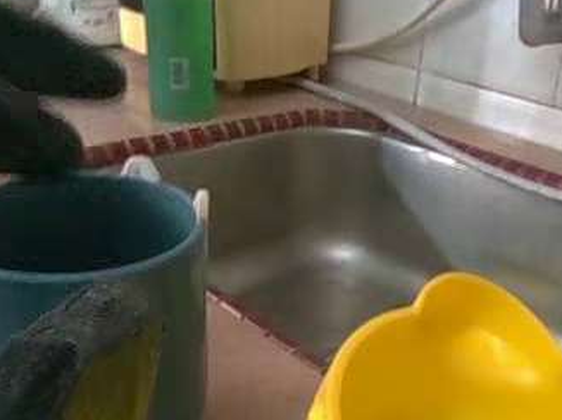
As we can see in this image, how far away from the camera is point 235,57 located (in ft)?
2.33

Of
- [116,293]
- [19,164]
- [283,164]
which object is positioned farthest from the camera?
[283,164]

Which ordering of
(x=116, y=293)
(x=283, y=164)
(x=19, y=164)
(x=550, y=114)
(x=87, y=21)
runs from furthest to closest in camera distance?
(x=87, y=21), (x=283, y=164), (x=550, y=114), (x=19, y=164), (x=116, y=293)

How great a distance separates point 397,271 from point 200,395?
1.519 feet

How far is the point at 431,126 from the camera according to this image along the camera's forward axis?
0.68 metres

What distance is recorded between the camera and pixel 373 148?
689 millimetres

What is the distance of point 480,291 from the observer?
0.727ft

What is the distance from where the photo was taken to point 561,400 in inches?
8.01

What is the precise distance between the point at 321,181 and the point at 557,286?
26.0 cm

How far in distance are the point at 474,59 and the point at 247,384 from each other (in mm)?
490

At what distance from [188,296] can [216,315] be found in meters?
0.13

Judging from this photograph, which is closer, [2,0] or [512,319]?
[512,319]

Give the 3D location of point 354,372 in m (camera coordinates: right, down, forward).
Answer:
(0.019, 0.042, 0.174)

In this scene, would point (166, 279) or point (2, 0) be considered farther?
point (2, 0)

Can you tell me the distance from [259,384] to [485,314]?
0.12 metres

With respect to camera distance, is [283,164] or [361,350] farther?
[283,164]

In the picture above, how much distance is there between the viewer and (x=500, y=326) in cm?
22.2

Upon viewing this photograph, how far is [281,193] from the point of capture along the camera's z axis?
0.70 meters

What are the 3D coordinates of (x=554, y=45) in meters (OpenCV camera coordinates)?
(0.244, -0.147, 0.615)

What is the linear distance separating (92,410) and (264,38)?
68.5 centimetres

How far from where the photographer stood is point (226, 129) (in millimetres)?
658

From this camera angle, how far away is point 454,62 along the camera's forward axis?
70.2 cm

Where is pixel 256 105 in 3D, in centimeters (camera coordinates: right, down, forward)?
(-2.3, -10.3, 71.3)
